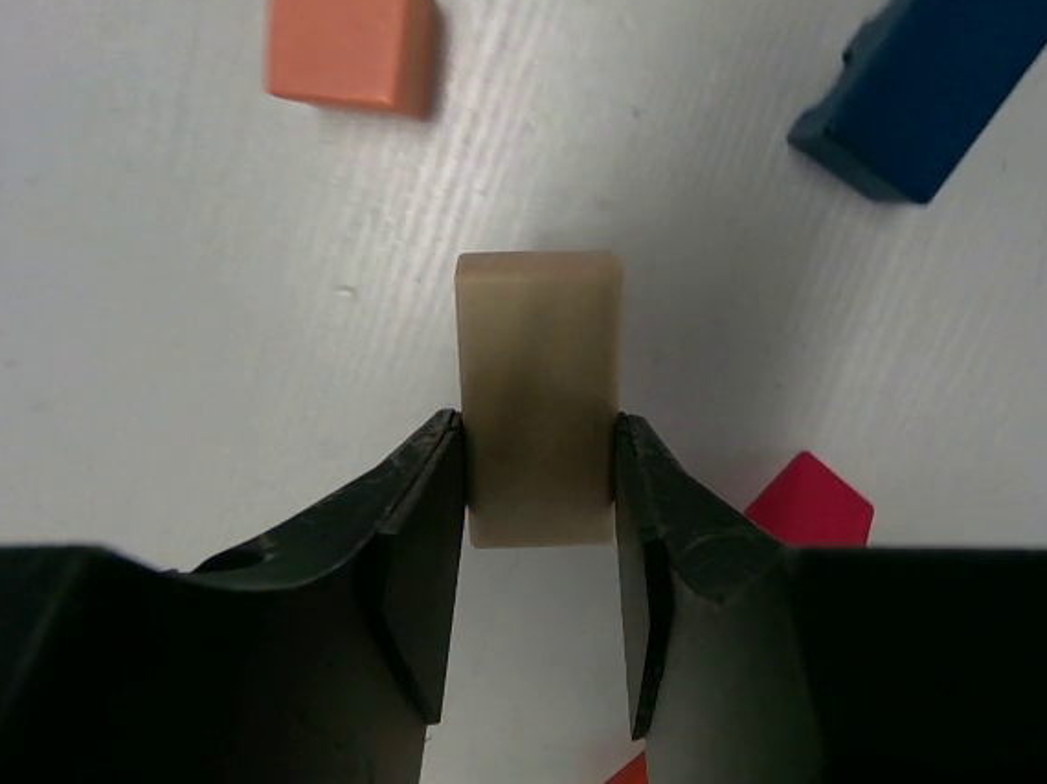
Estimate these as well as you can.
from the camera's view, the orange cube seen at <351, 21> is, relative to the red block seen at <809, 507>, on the left.
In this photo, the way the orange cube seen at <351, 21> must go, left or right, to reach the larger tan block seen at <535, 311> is right.
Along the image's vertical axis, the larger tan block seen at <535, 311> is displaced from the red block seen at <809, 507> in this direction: up.
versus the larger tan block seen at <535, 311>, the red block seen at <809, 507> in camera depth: farther
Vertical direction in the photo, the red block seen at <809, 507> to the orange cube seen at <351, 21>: up.
